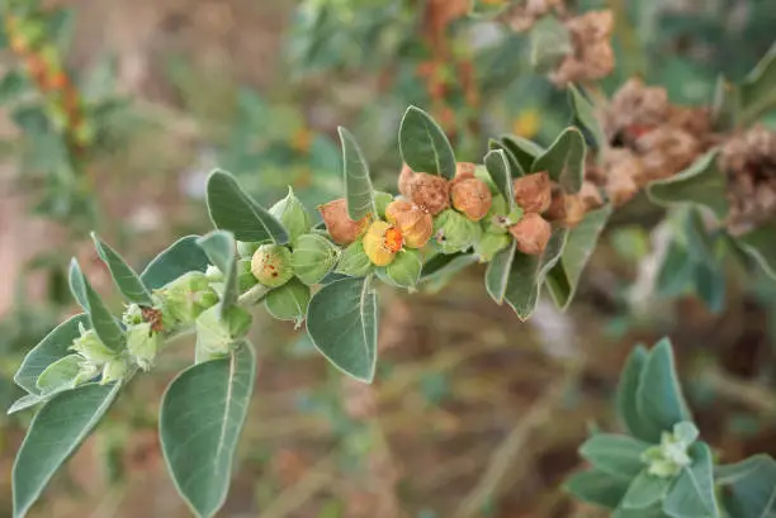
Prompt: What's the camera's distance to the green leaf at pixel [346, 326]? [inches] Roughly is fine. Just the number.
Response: 14

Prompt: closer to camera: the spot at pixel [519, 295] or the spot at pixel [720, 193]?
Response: spot at pixel [519, 295]

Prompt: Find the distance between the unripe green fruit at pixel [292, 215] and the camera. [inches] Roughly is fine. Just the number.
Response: 14

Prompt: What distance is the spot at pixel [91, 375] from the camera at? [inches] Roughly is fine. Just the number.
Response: 14

